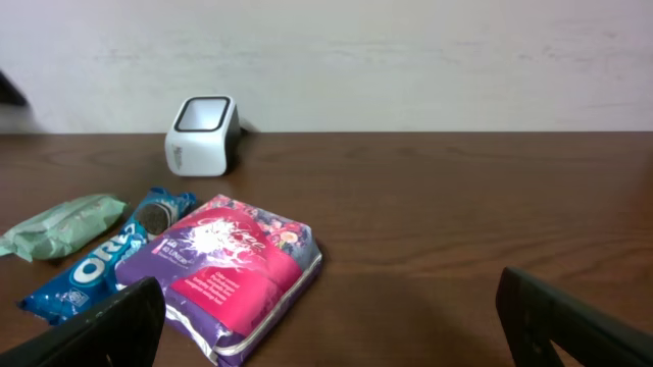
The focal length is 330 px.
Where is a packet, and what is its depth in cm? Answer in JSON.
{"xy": [83, 285], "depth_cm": 27.5}
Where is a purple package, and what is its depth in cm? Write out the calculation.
Pixel: (232, 261)
Edge pixels: (172, 324), (266, 211)
Size in pixels = sqrt((266 - 172)^2 + (324 - 211)^2) = 147 px
Physical size ≈ 12.0 cm
Depth = focal length * physical size / size in pixels = 330 * 12.0 / 147 = 26.9 cm
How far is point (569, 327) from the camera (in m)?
0.069
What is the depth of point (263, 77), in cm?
56.5
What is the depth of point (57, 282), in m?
0.276
